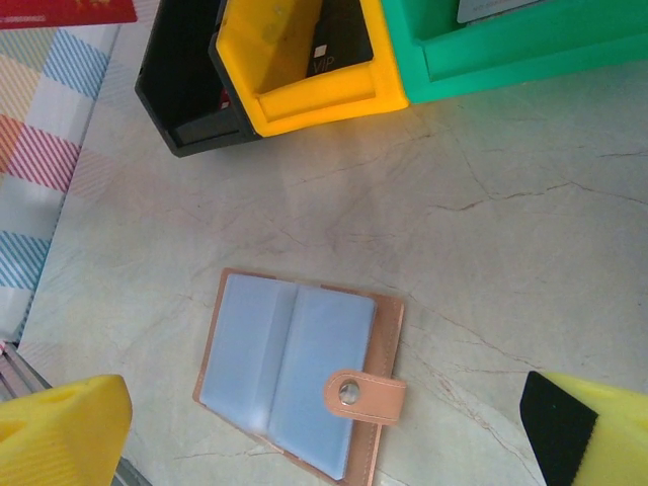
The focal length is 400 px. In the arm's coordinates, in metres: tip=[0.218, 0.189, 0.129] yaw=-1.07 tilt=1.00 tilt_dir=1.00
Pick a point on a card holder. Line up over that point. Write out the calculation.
Card holder: at (296, 372)
Going straight down, the gripper lands at: (484, 394)
Error right in the image ≈ -0.105 m
Error up in the image ≈ 0.015 m
Image right, in the arm's axes = (cos(yaw), sin(yaw)) = (cos(-1.07), sin(-1.07)) = (0.480, -0.877)
Image up, in the arm's axes = (-sin(yaw), cos(yaw)) = (0.877, 0.480)
Move = error right × image right + error up × image up = -0.105 × (0.480, -0.877) + 0.015 × (0.877, 0.480) = (-0.037, 0.099) m
New position = tip + move = (0.218, 0.189) + (-0.037, 0.099) = (0.181, 0.288) m
Distance to move = √((-0.037)² + 0.099²) = 0.106 m
Already lined up (within 0.02 m)? 0.106 ≥ 0.02, so no
